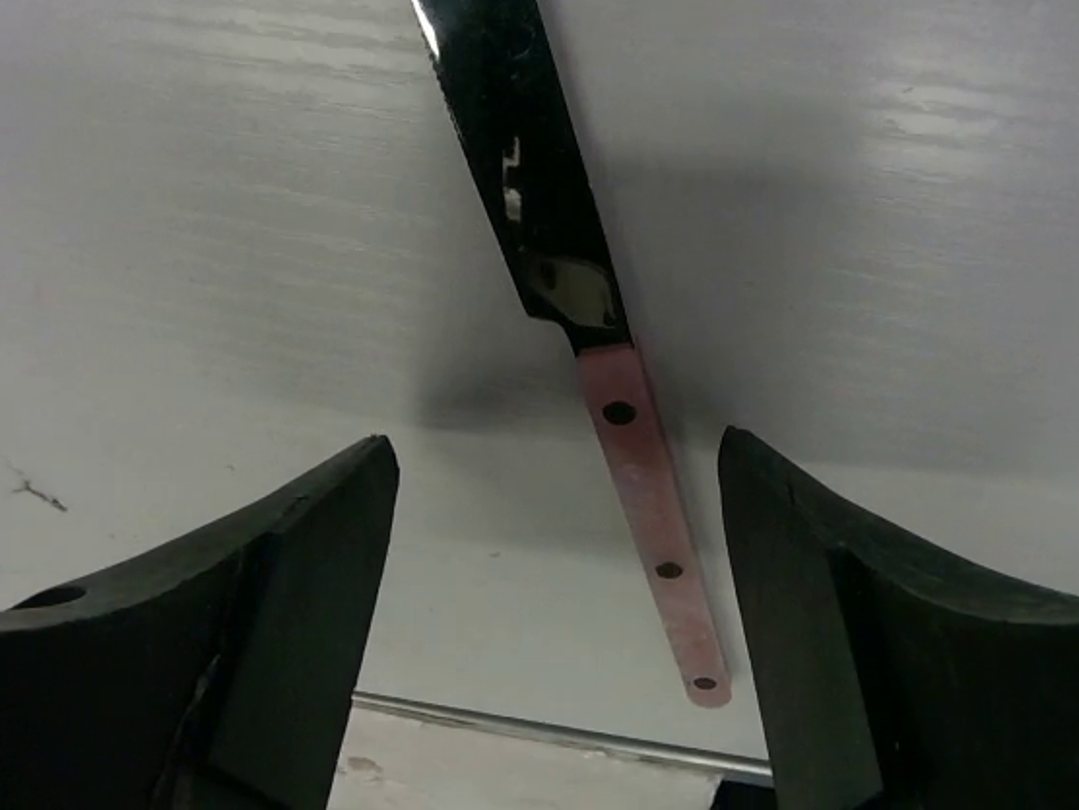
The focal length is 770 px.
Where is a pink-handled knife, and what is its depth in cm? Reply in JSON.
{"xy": [513, 131], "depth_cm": 11.1}
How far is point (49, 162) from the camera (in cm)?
12.8
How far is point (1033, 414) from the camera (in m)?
0.14
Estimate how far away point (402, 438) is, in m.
0.16
